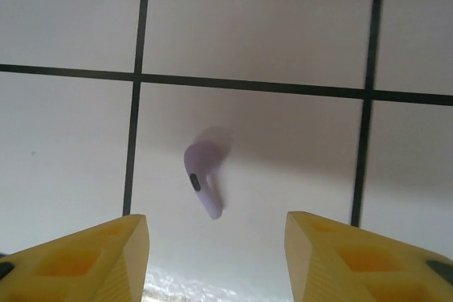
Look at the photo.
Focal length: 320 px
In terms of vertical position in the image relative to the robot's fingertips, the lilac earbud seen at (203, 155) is further up.
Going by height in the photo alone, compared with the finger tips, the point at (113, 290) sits lower.
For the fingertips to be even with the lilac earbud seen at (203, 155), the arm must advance 4.6 centimetres.
